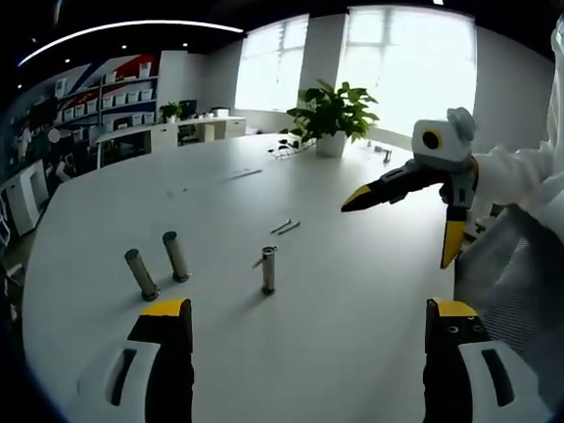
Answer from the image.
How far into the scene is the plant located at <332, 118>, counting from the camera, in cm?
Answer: I'd estimate 79.2 cm.
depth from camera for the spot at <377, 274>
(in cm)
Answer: It's 26.9 cm away.
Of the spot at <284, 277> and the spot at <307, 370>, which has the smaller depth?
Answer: That would be the spot at <307, 370>.
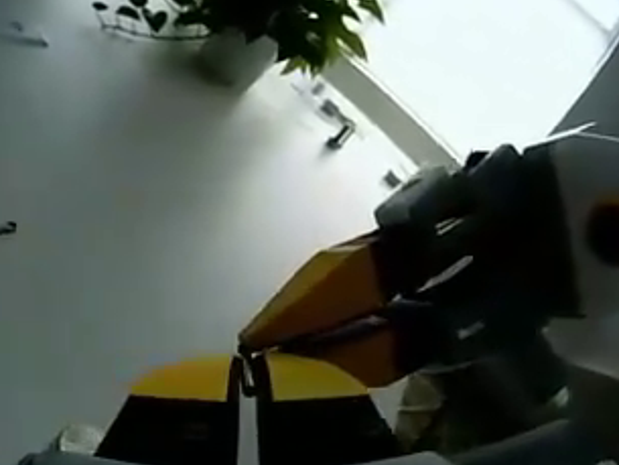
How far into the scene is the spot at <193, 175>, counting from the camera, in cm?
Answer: I'd estimate 46.0 cm.
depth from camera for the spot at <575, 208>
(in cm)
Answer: It's 14.0 cm away.
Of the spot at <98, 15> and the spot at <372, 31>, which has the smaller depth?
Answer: That would be the spot at <98, 15>.
